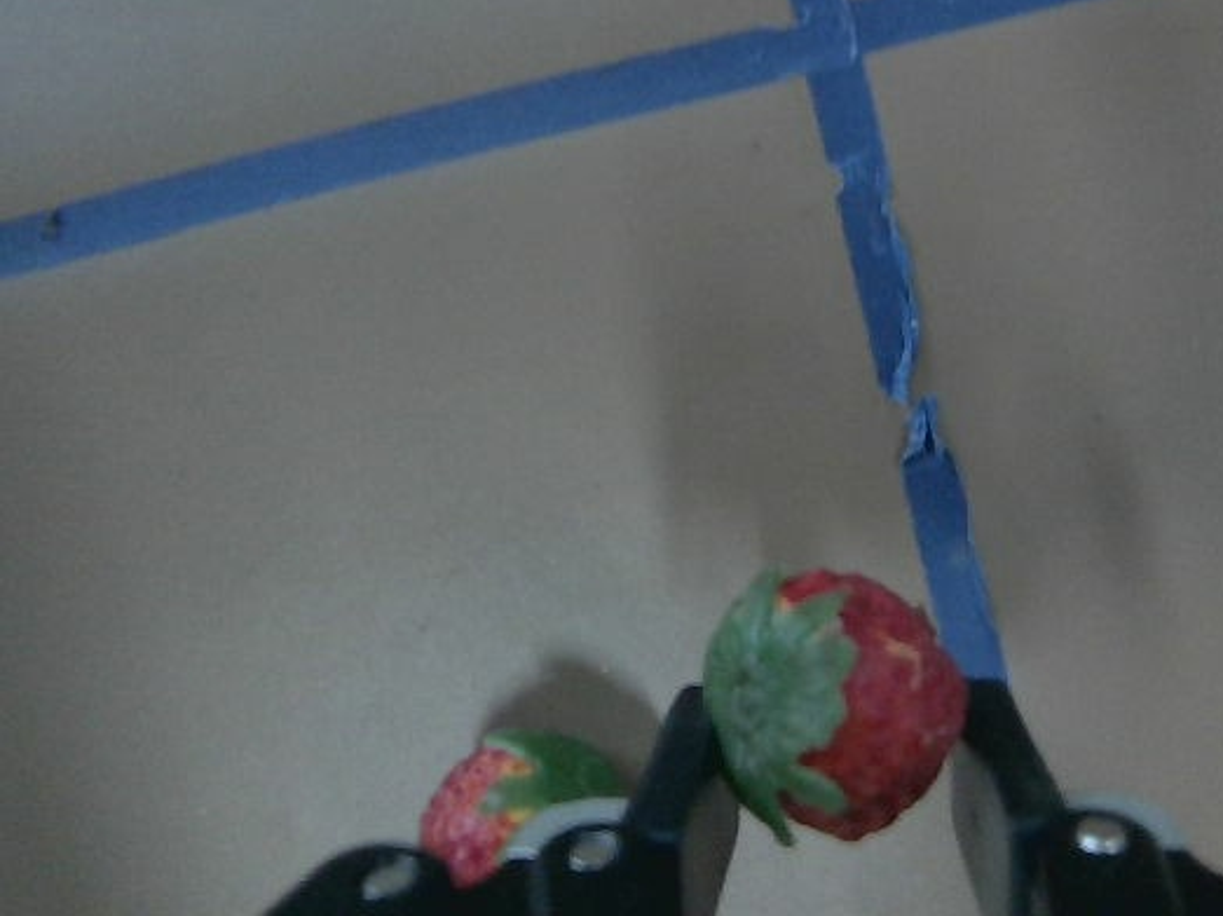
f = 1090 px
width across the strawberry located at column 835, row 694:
3.0 centimetres
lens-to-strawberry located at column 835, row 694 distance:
11.9 centimetres
